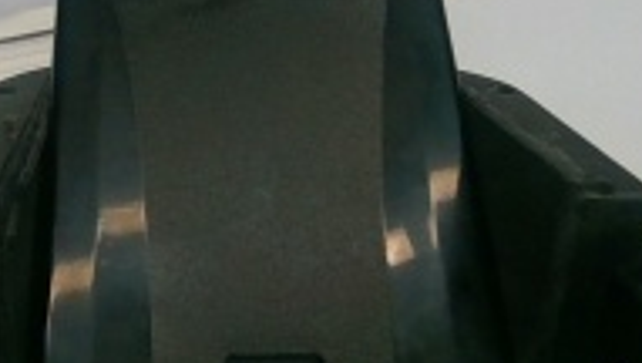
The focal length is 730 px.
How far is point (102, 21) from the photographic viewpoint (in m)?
0.084

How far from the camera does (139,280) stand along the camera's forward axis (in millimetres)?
73

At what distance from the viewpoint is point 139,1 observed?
0.086 metres

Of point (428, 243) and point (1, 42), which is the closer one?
point (428, 243)

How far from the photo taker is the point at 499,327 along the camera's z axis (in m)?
0.082

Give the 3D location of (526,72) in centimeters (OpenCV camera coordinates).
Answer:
(4.4, -2.5, 17.3)

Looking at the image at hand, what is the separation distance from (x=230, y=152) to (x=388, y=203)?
0.059ft

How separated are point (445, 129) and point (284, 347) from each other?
1.26 inches

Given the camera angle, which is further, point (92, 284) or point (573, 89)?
point (573, 89)

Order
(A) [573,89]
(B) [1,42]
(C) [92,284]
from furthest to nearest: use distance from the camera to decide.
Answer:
(A) [573,89], (B) [1,42], (C) [92,284]

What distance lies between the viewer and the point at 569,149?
0.081 metres

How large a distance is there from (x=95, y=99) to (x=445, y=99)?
0.134ft

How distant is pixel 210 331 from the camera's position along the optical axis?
0.073m

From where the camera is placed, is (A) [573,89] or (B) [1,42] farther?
(A) [573,89]

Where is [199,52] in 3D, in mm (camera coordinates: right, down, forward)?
(-14, -15, 85)

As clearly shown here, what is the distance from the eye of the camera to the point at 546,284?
0.078 meters

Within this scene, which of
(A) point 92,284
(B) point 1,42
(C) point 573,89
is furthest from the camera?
(C) point 573,89

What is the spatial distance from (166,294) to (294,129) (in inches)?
0.93

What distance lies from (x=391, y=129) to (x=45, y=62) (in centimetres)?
9.1

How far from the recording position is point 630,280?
0.076m

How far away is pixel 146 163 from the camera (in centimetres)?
7.8

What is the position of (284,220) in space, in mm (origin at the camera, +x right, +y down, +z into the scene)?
(-4, 4, 79)
